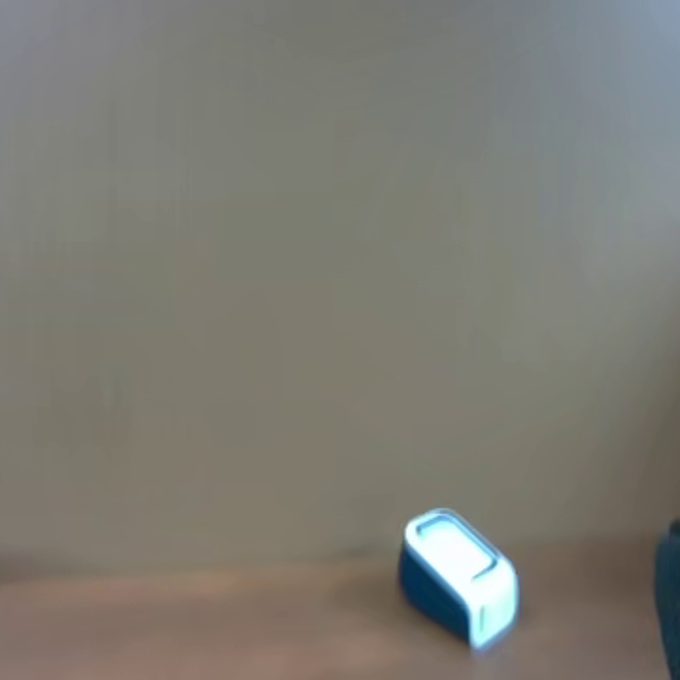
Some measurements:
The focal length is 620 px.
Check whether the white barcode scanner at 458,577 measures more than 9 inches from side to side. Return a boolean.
false
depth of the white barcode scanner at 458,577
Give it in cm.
63.6 centimetres
